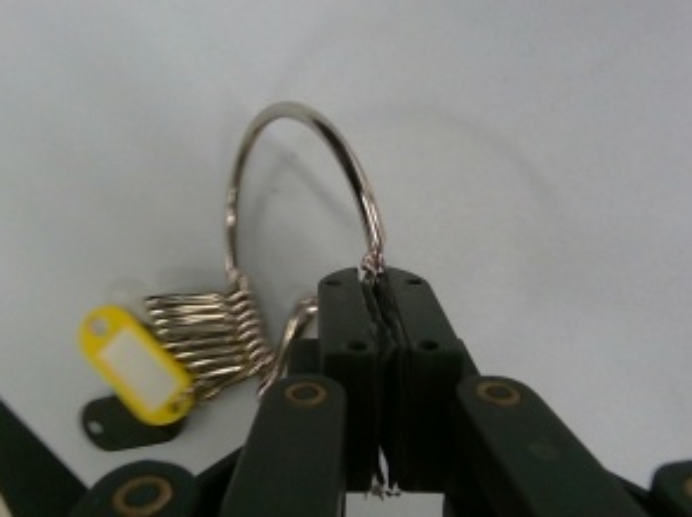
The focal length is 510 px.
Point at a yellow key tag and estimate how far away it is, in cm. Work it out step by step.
Position in the image: (132, 363)
Edges: (87, 316), (182, 414)
Size in the image = √((182 − 87)² + (414 − 316)²) = 136 px
Real size ≈ 5.0 cm
Distance = focal length × real size ÷ size in the image = 510 × 5.0 ÷ 136 = 18.8 cm
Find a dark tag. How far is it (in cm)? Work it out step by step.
Position in the image: (111, 426)
Edges: (83, 414), (163, 443)
Size in the image = √((163 − 83)² + (443 − 414)²) = 85 px
Real size ≈ 3.4 cm
Distance = focal length × real size ÷ size in the image = 510 × 3.4 ÷ 85 = 20.4 cm
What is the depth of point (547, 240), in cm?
16.3
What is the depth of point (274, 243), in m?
0.177
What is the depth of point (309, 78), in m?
0.164
